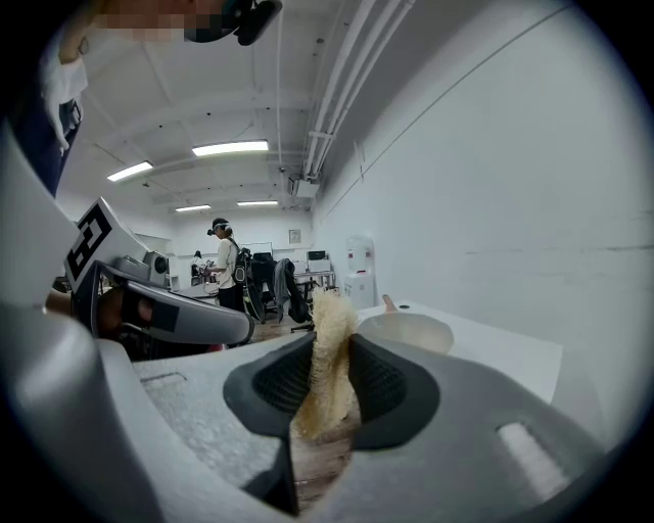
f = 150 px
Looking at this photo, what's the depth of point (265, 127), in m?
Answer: 2.299 m
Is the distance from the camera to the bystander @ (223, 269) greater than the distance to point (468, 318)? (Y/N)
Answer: Y
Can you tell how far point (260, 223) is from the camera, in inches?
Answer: 206.0 in
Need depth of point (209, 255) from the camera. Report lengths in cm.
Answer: 456.6 cm
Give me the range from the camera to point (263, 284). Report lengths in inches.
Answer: 89.4 in
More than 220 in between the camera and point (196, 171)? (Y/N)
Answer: N
